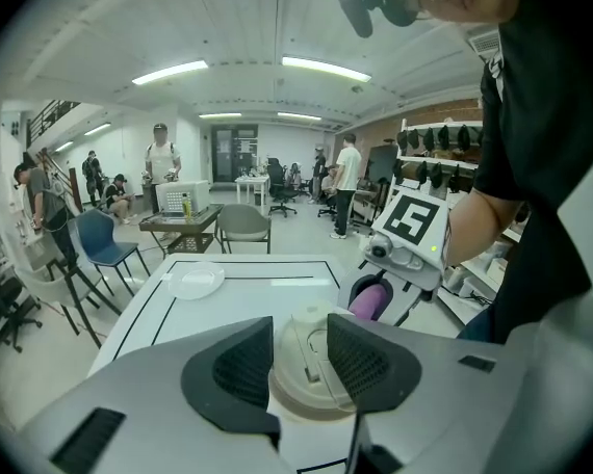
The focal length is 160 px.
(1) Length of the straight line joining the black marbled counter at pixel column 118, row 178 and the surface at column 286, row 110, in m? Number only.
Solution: Not in this picture.
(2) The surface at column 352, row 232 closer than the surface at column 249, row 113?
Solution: Yes.
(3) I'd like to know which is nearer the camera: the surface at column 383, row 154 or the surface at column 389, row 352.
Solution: surface at column 389, row 352
